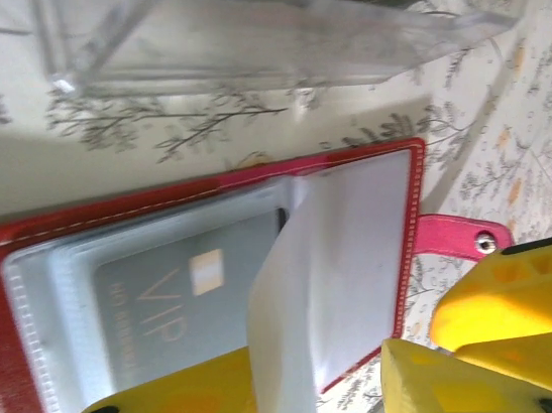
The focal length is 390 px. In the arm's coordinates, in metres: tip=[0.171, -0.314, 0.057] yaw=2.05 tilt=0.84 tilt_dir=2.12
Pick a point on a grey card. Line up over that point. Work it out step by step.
Grey card: at (187, 297)
Going straight down, the gripper lands at: (247, 310)
Offset right in the picture ≈ -0.018 m
Offset up in the picture ≈ 0.014 m
Picture right, in the arm's axes = (cos(yaw), sin(yaw)) = (cos(2.05), sin(2.05)) = (-0.461, 0.887)
Picture up, in the arm's axes = (-sin(yaw), cos(yaw)) = (-0.887, -0.461)
Move = offset right × picture right + offset up × picture up = -0.018 × (-0.461, 0.887) + 0.014 × (-0.887, -0.461) = (-0.004, -0.022) m
Target = tip + move = (0.171, -0.314) + (-0.004, -0.022) = (0.167, -0.336) m
Distance to move = √((-0.004)² + (-0.022)²) = 0.022 m
Lined up to begin with (within 0.02 m)? 0.022 ≥ 0.02, so no
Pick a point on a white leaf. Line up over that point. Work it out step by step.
White leaf: at (337, 258)
Going straight down, the gripper lands at: (247, 310)
Offset right in the picture ≈ 0.042 m
Offset up in the picture ≈ -0.002 m
Picture right, in the arm's axes = (cos(yaw), sin(yaw)) = (cos(2.05), sin(2.05)) = (-0.461, 0.887)
Picture up, in the arm's axes = (-sin(yaw), cos(yaw)) = (-0.887, -0.461)
Move = offset right × picture right + offset up × picture up = 0.042 × (-0.461, 0.887) + (-0.002) × (-0.887, -0.461) = (-0.018, 0.038) m
Target = tip + move = (0.171, -0.314) + (-0.018, 0.038) = (0.153, -0.276) m
Distance to move = √((-0.018)² + 0.038²) = 0.042 m
Lined up to begin with (within 0.02 m)? 0.042 ≥ 0.02, so no
